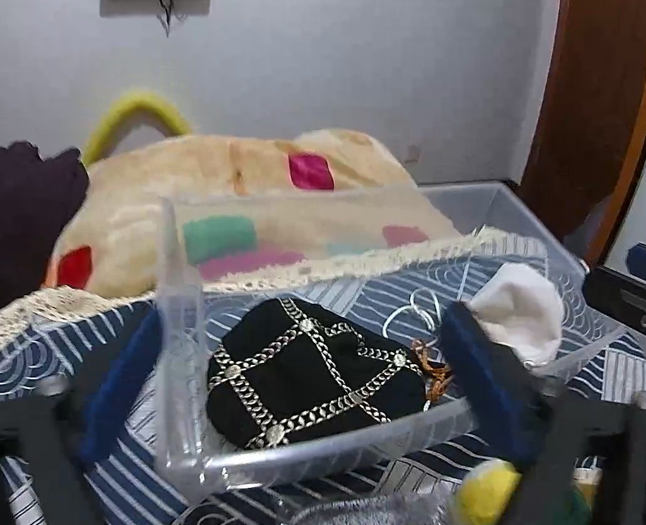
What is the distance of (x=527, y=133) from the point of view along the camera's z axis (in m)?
2.107

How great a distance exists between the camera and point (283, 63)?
1.386m

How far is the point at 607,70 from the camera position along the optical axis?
143.4cm

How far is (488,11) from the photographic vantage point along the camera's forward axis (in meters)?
1.549

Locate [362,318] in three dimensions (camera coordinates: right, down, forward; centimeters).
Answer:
(2.8, 3.9, 26.8)

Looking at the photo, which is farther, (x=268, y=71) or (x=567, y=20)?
(x=567, y=20)

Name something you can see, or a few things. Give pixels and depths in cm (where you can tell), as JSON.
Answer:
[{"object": "yellow soft toy", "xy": [484, 495], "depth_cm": 15.3}, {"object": "wooden door", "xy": [610, 16], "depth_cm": 129.8}, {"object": "white cloth bag", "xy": [522, 312], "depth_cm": 22.7}, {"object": "clear plastic bin", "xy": [200, 450]}, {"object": "dark purple garment", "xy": [11, 224], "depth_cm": 49.1}]

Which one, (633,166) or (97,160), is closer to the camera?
(633,166)

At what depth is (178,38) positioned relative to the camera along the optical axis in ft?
3.846

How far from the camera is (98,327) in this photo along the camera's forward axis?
22.9 cm

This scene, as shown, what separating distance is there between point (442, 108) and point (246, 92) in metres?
1.010

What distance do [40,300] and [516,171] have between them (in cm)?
258.1

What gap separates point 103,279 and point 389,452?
1.460 ft

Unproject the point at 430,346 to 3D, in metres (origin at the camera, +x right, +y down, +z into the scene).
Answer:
(0.072, 0.058, 0.251)

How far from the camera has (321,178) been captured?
743 millimetres

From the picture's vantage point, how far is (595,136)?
1.619 meters

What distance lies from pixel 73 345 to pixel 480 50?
6.886 ft
